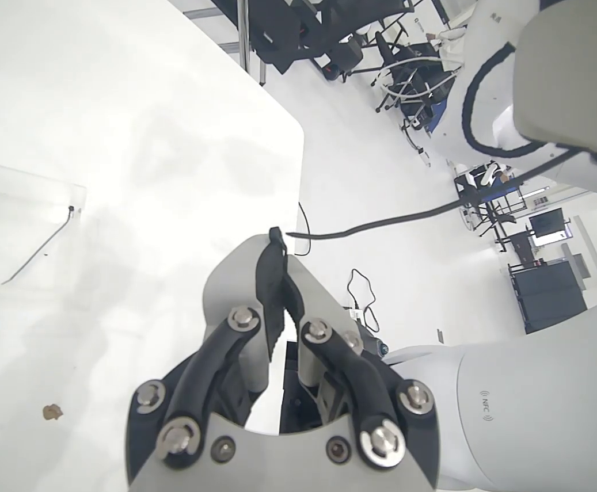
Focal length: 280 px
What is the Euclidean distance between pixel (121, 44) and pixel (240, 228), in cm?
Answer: Around 28.3cm.
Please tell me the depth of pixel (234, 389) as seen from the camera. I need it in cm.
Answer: Around 8.1cm.
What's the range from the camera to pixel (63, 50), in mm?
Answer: Around 275mm.
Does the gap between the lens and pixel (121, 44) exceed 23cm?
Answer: Yes.
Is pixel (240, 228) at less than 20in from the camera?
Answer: Yes.
